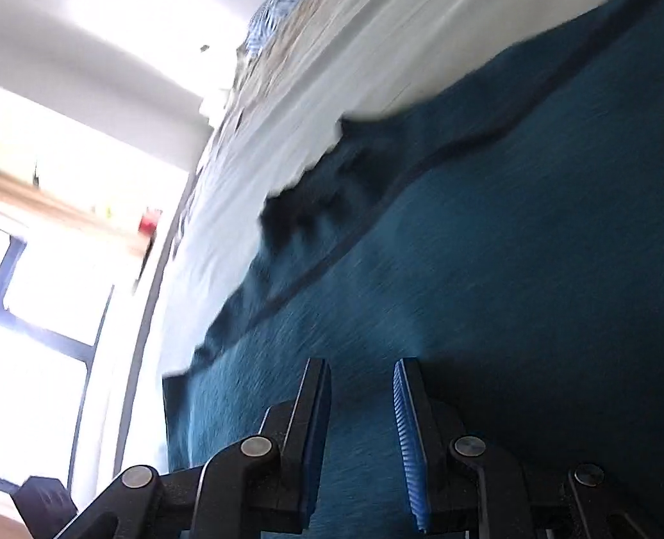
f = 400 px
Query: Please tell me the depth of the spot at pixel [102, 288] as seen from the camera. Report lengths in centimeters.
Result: about 250.0cm
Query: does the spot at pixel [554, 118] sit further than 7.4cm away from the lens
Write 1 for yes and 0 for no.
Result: 1
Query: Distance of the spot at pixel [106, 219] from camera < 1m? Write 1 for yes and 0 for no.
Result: 0
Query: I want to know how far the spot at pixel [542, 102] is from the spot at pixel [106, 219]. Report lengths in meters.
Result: about 2.801m
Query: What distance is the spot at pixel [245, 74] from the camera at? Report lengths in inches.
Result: about 52.0in
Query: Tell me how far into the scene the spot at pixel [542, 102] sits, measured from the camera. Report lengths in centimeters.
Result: about 13.1cm
